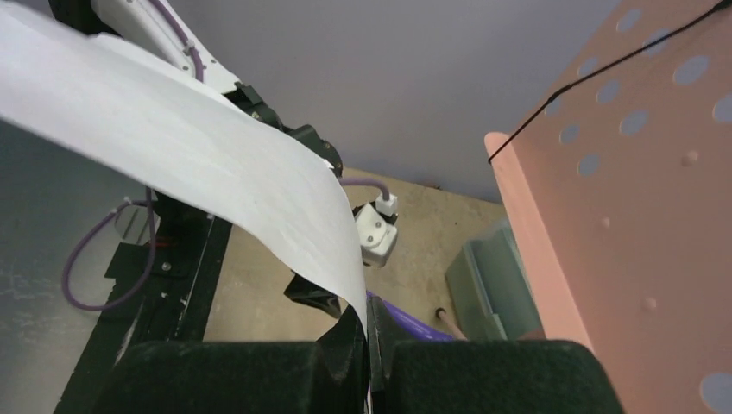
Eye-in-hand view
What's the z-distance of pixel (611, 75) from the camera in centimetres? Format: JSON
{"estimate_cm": 29.2}

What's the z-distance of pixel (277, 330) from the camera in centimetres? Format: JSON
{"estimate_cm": 63.4}

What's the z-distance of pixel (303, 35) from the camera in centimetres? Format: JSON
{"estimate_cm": 70.7}

